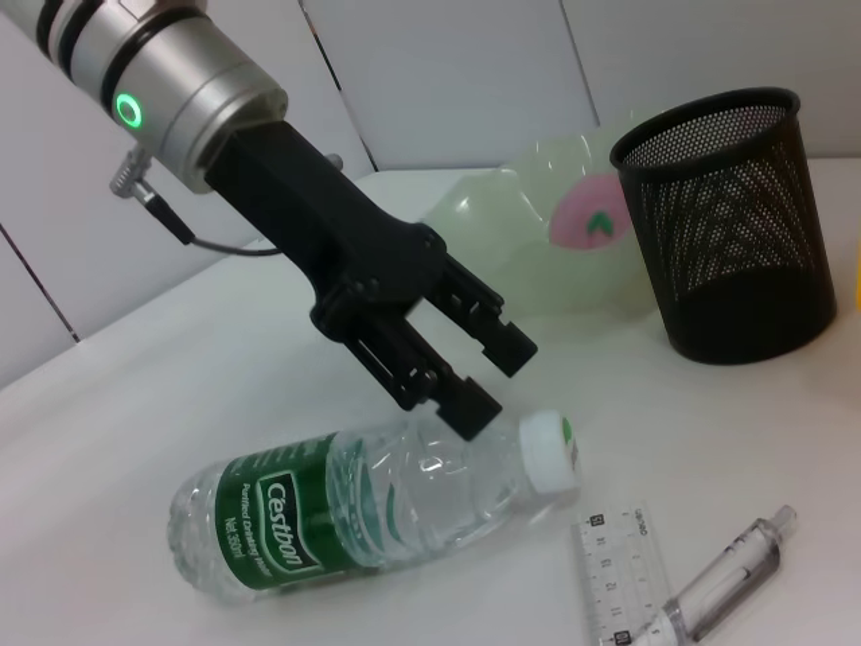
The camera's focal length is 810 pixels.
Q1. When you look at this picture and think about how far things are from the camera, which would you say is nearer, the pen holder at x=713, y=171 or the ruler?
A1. ruler

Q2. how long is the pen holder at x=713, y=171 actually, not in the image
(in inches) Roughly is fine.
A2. 5

